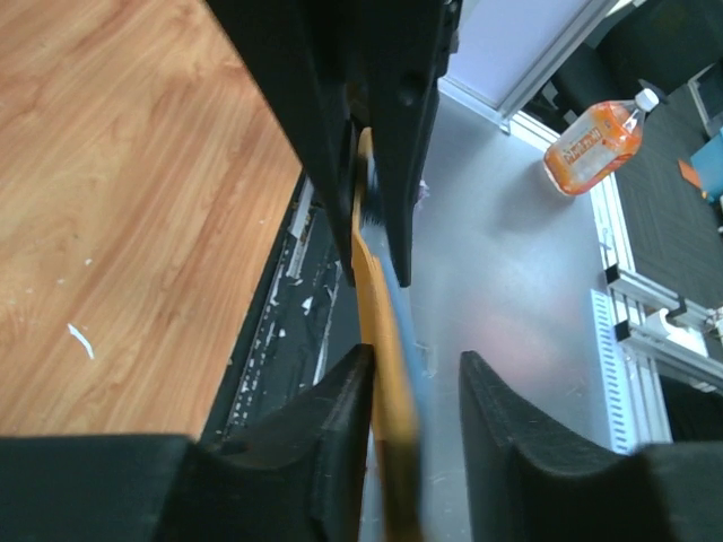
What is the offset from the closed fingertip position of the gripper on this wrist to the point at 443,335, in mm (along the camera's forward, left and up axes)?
(406, -79, -55)

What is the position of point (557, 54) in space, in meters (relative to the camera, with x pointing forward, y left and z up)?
(0.767, -0.321, 0.354)

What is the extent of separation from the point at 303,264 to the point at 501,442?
46.3cm

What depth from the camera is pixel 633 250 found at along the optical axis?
97.30 inches

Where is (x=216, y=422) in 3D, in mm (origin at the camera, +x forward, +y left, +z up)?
(414, 118, -125)

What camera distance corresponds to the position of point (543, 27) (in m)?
0.757

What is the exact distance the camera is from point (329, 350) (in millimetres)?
486

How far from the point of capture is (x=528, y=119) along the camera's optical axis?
0.879 m

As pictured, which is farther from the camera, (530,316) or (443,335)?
(530,316)

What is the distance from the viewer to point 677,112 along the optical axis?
3844mm

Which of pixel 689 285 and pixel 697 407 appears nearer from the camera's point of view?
pixel 697 407

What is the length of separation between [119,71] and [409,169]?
1.652ft

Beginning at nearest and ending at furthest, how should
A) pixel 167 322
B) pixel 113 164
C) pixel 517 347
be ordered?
pixel 167 322, pixel 113 164, pixel 517 347

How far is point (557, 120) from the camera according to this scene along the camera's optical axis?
7.848 feet

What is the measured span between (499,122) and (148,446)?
878 mm

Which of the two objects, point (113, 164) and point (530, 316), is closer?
point (113, 164)

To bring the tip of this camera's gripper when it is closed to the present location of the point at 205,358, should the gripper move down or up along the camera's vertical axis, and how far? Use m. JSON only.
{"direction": "down", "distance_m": 0.055}

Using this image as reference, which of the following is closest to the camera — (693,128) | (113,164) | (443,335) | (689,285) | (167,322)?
(167,322)

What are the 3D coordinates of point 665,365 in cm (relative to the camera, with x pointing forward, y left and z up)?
(73.7, -49.4, -15.3)

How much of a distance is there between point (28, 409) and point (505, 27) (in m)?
0.792

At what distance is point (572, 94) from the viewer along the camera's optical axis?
82.11 inches

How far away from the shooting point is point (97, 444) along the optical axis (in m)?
0.036

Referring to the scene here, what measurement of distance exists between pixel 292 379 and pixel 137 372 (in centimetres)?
12.6

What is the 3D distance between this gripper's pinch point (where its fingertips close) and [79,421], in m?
0.329

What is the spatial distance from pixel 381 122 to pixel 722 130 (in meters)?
4.325

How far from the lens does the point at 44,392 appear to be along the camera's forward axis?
1.233 ft

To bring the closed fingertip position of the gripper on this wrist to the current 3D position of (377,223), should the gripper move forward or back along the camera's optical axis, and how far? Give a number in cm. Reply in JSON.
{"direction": "forward", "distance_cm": 2.2}
